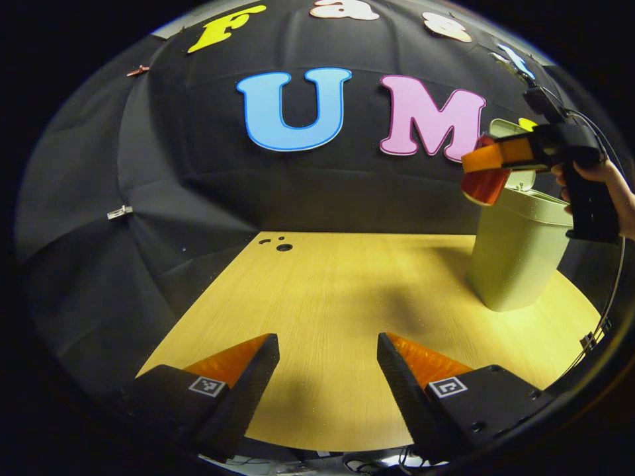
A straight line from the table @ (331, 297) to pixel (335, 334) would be 4.5 in long.
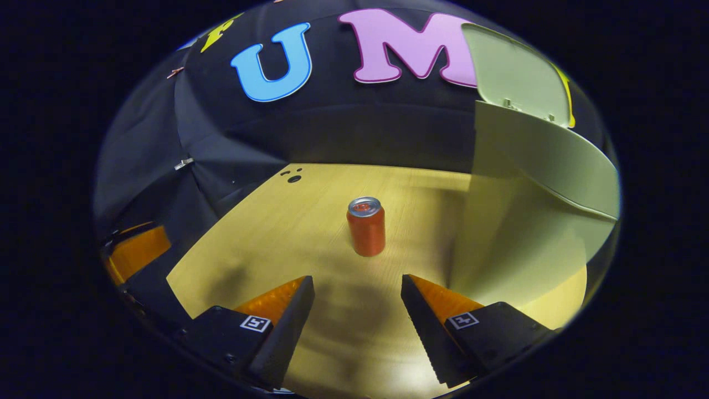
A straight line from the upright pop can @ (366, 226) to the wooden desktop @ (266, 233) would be 12.6 in long.
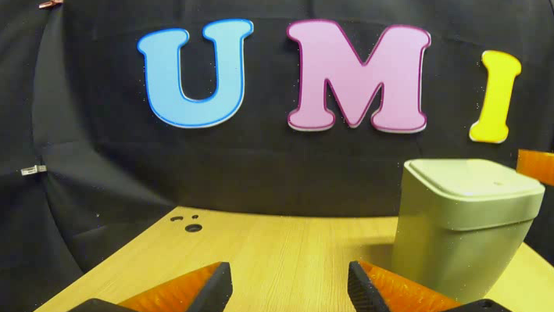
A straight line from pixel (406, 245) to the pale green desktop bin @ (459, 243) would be 5.4 in long.
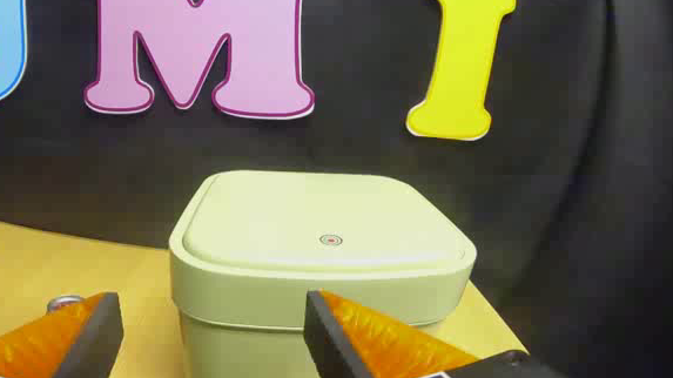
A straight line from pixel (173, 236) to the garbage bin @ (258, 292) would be 2.8 in long.
